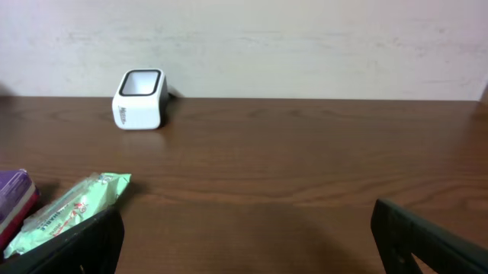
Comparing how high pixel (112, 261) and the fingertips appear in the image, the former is lower.
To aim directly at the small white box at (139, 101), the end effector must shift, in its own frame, down.
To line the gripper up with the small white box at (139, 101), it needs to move 19.0 cm to the left.
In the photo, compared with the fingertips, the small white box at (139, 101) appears higher.
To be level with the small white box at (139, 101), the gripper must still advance 36.5 cm.
